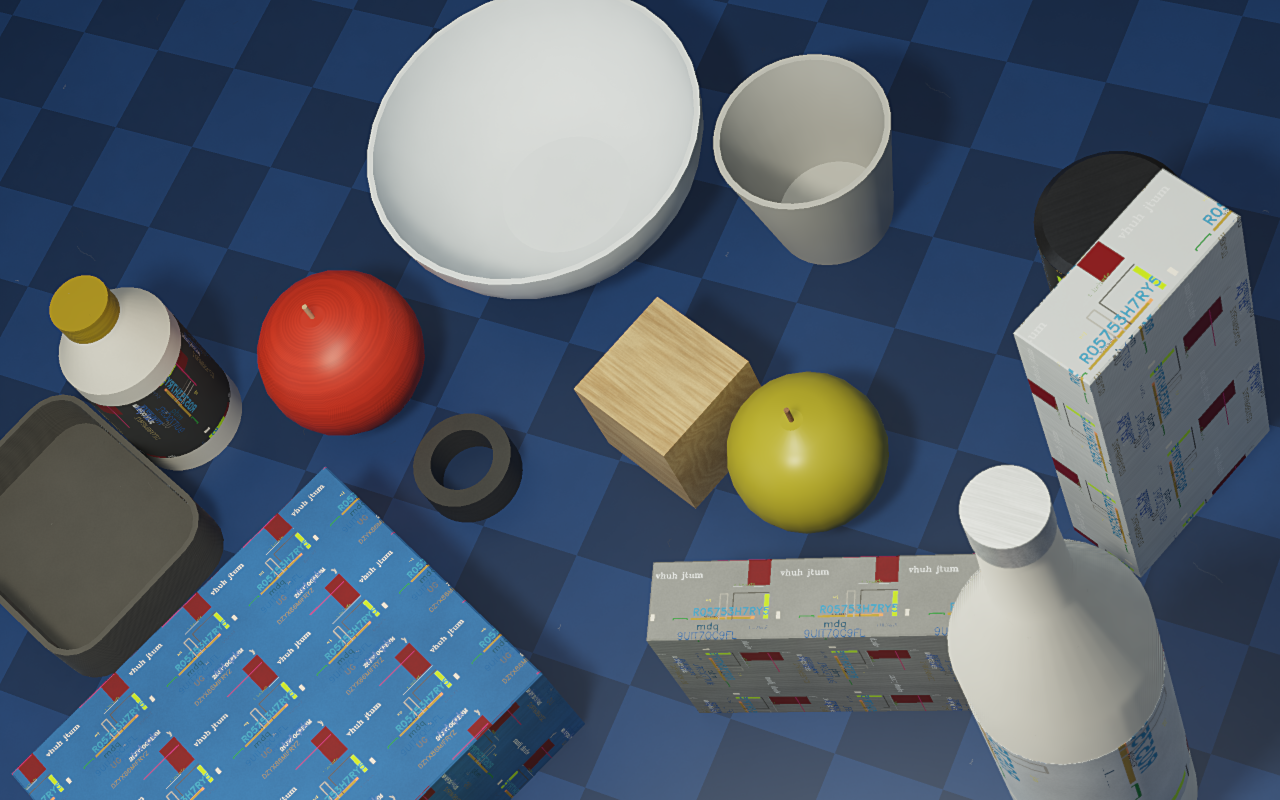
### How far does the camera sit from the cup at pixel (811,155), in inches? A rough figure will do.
50

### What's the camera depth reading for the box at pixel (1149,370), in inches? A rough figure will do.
40

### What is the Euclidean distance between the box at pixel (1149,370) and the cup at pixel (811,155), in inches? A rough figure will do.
12

